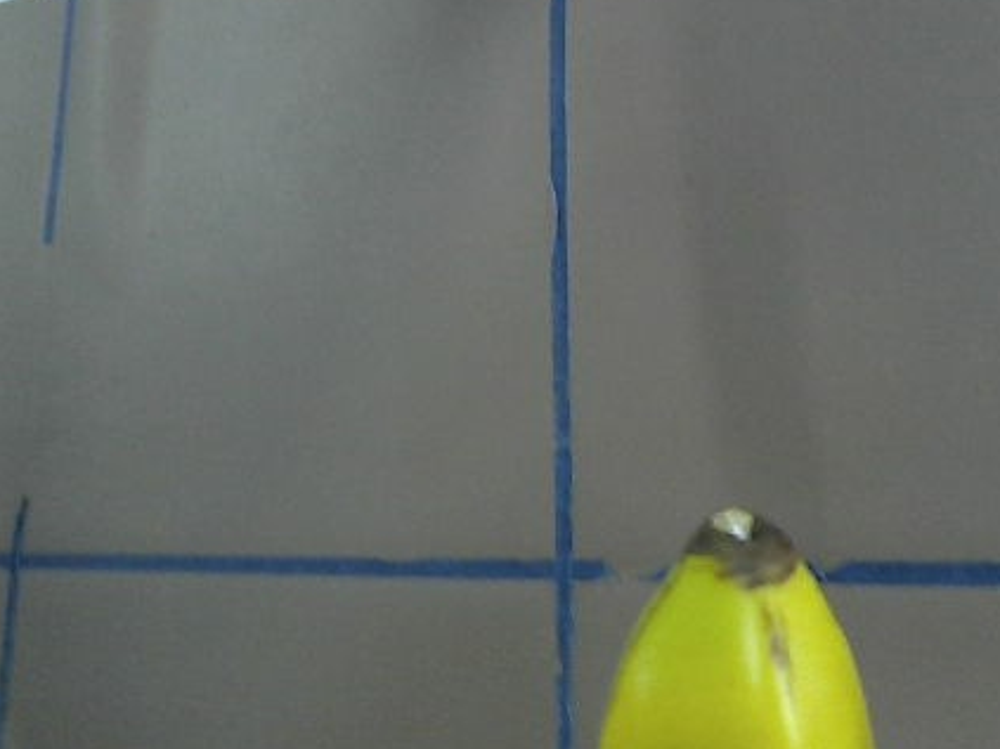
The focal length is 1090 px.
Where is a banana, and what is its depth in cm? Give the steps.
Position in the image: (736, 728)
Edge pixels: (620, 671), (854, 671)
Apparent size = 854 − 620 = 234 px
Real size ≈ 3.1 cm
Depth = focal length × real size ÷ apparent size = 1090 × 3.1 ÷ 234 = 14.4 cm
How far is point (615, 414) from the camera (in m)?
0.53
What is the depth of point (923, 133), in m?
0.49
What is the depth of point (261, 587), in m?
0.60
